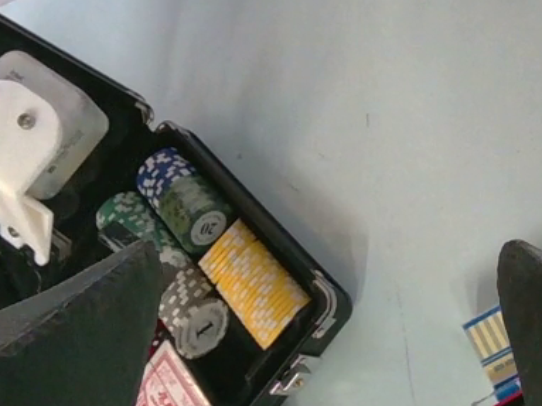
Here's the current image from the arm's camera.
The depth of the spot at pixel (33, 45) is 40.1 centimetres.
From where the picture was taken, the spot at pixel (239, 116) is about 45.8 centimetres away.
In camera coordinates, the spot at pixel (312, 176) has a depth of 40.3 centimetres.
The distance between the lens and the spot at pixel (221, 108) is 47.4 centimetres.
The distance between the lens and the spot at pixel (108, 43) is 59.2 centimetres.
